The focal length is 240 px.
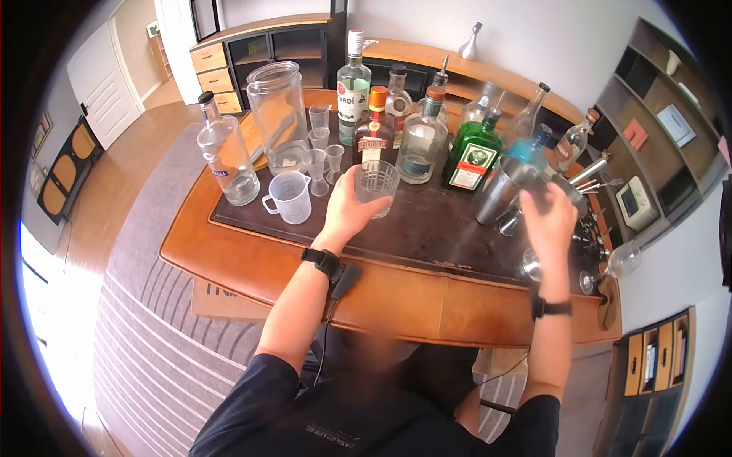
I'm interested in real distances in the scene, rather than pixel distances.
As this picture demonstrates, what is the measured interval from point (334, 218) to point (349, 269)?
0.289ft

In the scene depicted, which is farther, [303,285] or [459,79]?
[459,79]

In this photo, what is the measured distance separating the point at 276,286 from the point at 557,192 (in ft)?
1.69

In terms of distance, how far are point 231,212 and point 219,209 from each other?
0.124ft

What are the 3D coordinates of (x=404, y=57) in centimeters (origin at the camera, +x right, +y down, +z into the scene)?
(13.8, -99.9, 106.9)

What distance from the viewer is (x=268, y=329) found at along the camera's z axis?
0.31m

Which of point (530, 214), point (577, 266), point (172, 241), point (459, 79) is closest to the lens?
point (530, 214)

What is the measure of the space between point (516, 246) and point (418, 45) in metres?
1.64

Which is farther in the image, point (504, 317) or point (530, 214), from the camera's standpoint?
point (504, 317)

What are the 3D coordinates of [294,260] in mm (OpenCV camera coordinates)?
(-168, 56, 431)

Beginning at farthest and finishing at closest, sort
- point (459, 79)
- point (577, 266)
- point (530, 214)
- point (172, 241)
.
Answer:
point (459, 79) > point (577, 266) > point (172, 241) > point (530, 214)

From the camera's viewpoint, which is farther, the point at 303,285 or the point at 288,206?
the point at 288,206

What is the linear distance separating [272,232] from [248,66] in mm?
1642

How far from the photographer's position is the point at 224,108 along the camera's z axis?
1.59m

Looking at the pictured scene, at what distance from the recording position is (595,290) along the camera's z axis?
464 mm

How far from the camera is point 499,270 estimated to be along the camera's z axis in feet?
1.50

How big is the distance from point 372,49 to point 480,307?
145.2 cm

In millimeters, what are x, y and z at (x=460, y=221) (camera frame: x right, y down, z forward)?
(182, -24, 520)

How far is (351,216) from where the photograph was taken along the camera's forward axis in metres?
0.38

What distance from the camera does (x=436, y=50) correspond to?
49.94 inches

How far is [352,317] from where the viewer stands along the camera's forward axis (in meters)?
0.39

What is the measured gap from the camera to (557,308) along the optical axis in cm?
27.3

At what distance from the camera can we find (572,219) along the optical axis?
0.930 feet
